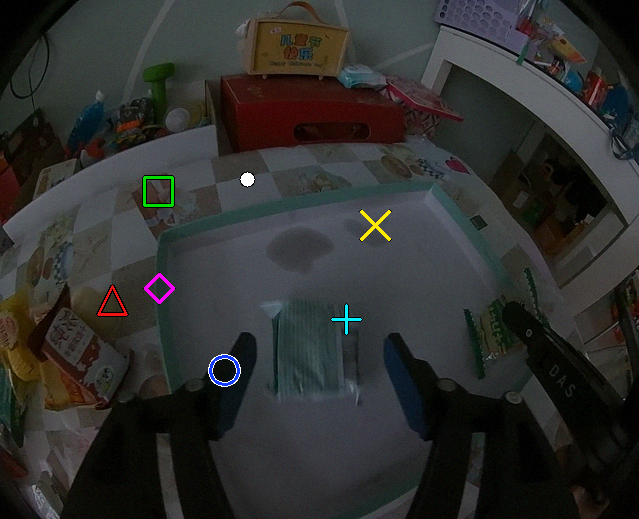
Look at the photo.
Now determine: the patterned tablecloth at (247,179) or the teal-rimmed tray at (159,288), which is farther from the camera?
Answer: The patterned tablecloth
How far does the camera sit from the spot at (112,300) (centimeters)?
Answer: 15.1 centimetres
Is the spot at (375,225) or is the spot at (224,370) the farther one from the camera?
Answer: The spot at (375,225)
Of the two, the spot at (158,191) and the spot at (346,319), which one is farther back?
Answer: The spot at (158,191)
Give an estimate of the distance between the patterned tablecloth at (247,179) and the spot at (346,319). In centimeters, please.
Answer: 18.3 centimetres
